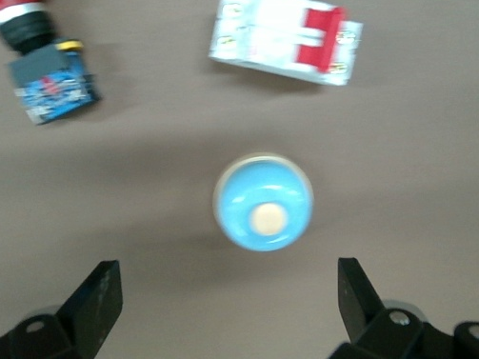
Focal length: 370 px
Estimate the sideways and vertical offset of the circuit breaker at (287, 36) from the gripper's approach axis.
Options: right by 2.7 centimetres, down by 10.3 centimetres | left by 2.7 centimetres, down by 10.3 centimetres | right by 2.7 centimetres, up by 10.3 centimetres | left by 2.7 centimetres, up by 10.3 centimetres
right by 2.7 centimetres, up by 10.3 centimetres
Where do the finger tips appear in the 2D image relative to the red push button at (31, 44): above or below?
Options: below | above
below
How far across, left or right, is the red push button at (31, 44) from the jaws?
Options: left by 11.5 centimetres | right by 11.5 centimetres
left by 11.5 centimetres
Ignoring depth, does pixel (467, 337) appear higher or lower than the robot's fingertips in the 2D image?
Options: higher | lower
lower
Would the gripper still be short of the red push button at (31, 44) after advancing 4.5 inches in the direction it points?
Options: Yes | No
No
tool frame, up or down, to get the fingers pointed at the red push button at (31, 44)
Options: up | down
up
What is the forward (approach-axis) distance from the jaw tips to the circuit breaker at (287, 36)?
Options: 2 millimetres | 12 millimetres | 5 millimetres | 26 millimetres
26 millimetres
